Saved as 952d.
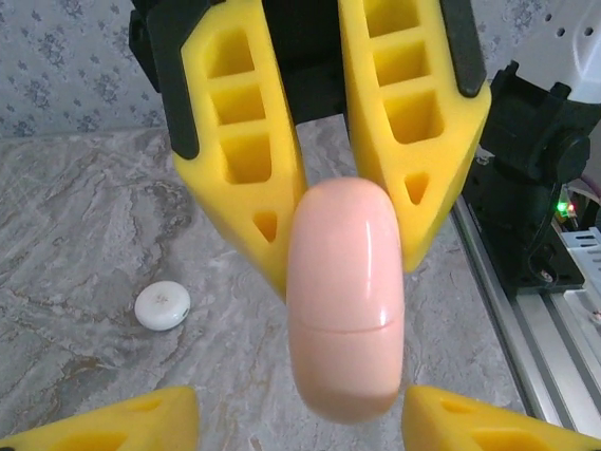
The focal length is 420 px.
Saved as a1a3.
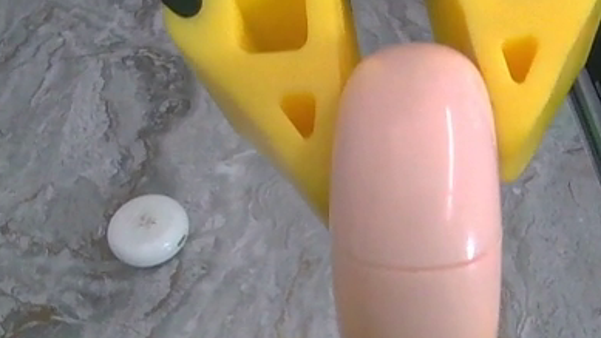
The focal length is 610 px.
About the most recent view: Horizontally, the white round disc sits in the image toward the left.
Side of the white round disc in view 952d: left.
